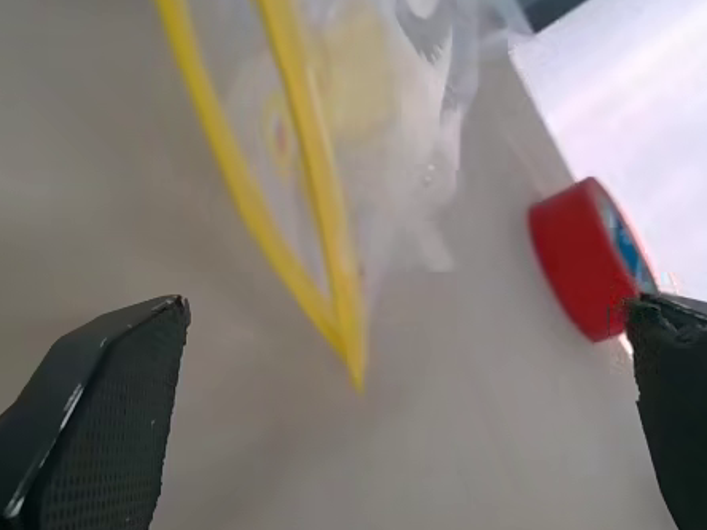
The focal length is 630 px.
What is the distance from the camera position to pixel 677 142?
2.516 feet

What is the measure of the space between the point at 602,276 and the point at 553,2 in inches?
20.80

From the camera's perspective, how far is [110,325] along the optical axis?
79 millimetres

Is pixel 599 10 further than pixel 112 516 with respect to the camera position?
Yes

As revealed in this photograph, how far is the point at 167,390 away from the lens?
0.094 meters

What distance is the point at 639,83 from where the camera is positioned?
2.568 ft

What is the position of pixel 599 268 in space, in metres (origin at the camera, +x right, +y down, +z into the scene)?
(0.159, 0.002, 0.406)

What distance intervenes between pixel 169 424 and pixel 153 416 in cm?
1.1

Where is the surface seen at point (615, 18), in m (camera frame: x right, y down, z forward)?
(0.333, -0.314, 0.789)

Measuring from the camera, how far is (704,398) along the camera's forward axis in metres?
0.076

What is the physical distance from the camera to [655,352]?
88 mm

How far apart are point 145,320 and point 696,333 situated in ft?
0.232

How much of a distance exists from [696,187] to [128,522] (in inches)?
32.54

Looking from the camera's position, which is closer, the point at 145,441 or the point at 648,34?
the point at 145,441

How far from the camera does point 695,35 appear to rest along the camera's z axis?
0.751 metres

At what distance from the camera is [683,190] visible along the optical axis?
2.518 feet

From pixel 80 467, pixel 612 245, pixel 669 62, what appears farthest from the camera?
pixel 669 62

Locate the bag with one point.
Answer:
[371,74]
